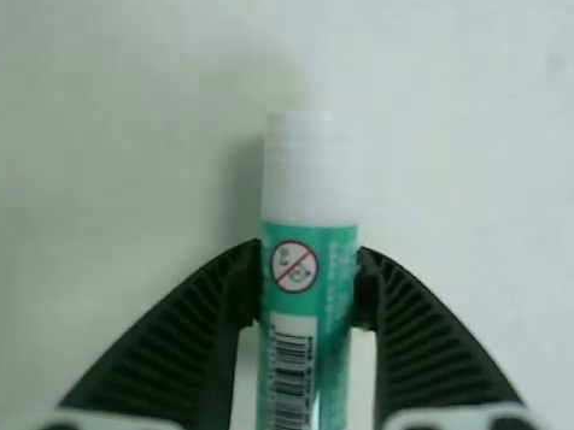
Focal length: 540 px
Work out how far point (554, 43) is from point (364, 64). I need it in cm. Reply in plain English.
The 3D distance between point (554, 43) and point (364, 64) comes to 5.5 cm.
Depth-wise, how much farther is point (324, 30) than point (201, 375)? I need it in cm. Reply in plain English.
The distance from the camera to point (324, 30) minus the distance to point (201, 375) comes out to 5.4 cm.
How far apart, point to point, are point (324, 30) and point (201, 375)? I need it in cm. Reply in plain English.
Measured in 3D, the distance from point (324, 30) to point (201, 375) is 9.7 cm.
